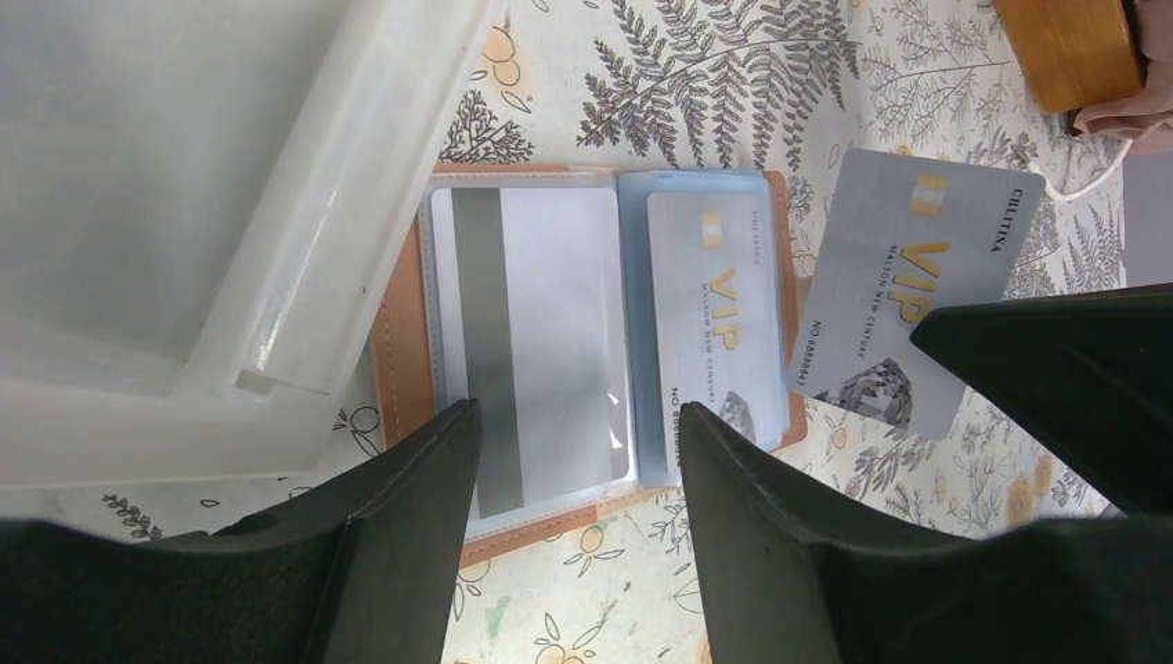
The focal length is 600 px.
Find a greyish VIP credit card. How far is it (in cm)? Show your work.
Location: (930, 217)
Endpoints: (863, 414), (947, 162)
Apparent size = sqrt((947 - 863)^2 + (414 - 162)^2) = 266 px
Actual size: about 8.3 cm
Distance from the camera = focal length * actual size / apparent size = 600 * 8.3 / 266 = 18.7 cm
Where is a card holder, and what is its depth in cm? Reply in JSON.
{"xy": [408, 367], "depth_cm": 14.3}
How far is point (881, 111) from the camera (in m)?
0.270
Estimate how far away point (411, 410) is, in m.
0.144
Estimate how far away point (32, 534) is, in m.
0.034
